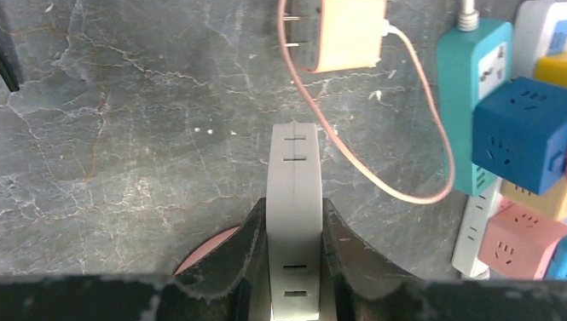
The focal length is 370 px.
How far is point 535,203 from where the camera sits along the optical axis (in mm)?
335

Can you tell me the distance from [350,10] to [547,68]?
226 mm

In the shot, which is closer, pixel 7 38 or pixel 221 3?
pixel 7 38

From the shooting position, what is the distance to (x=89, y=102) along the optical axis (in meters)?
0.161

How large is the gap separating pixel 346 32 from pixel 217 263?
0.465 feet

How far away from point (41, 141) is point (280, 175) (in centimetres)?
10.6

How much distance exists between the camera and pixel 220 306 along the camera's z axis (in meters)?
0.043

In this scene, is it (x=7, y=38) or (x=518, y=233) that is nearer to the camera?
(x=7, y=38)

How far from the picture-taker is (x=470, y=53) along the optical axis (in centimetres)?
24.9

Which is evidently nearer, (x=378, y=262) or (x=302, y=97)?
(x=378, y=262)

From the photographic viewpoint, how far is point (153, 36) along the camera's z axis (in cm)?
16.4

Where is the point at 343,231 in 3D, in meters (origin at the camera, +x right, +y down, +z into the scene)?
(0.017, 0.020, 0.105)

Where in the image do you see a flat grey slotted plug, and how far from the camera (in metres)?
(295, 159), 0.126 metres

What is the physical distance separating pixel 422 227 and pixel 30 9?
1.148ft

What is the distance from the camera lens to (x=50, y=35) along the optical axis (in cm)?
14.4

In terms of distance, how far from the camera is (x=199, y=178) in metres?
0.204

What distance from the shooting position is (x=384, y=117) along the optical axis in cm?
27.0

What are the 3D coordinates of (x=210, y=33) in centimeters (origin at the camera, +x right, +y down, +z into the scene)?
(-3.5, -6.0, 17.6)
